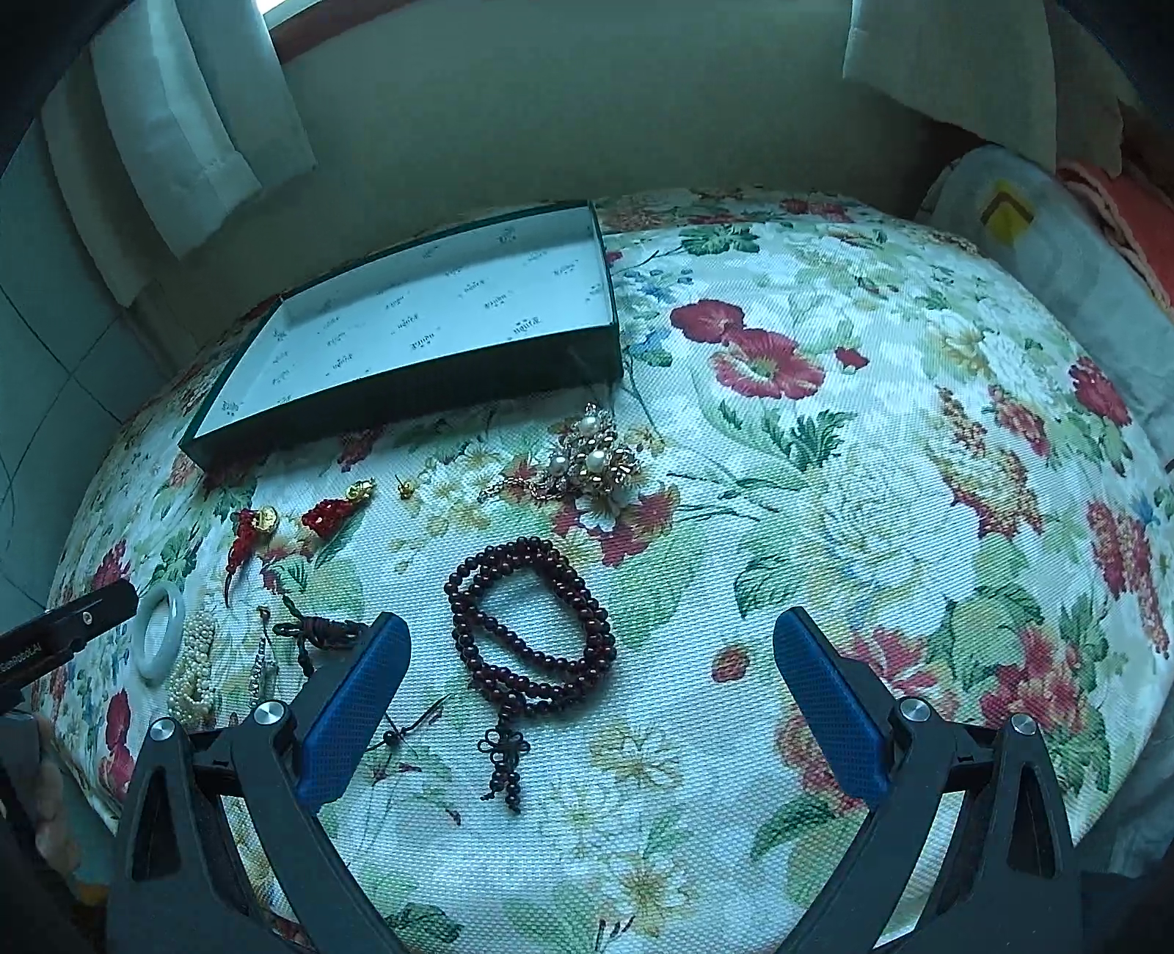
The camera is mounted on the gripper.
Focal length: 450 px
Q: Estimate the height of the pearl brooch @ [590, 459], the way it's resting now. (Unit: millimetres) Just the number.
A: 18
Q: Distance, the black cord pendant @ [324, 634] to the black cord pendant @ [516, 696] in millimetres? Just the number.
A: 88
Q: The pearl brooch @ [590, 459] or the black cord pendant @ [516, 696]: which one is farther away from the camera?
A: pearl brooch
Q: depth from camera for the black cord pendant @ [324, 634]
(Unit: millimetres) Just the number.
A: 156
